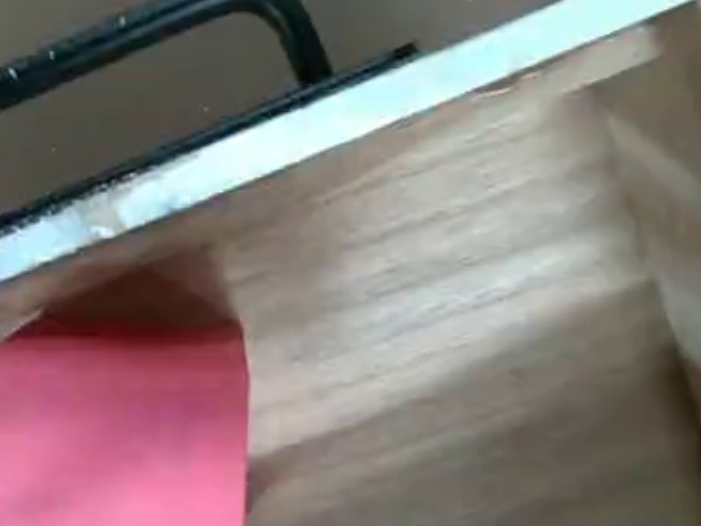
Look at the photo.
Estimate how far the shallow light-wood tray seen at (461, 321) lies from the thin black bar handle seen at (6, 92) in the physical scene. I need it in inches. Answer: 5.2 in
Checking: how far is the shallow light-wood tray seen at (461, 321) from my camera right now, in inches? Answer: 8.4 in
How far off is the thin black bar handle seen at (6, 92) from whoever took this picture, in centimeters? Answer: 15.6 cm
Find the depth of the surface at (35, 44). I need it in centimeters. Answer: 29.2 cm
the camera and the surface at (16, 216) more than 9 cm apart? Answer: yes
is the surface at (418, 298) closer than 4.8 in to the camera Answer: no
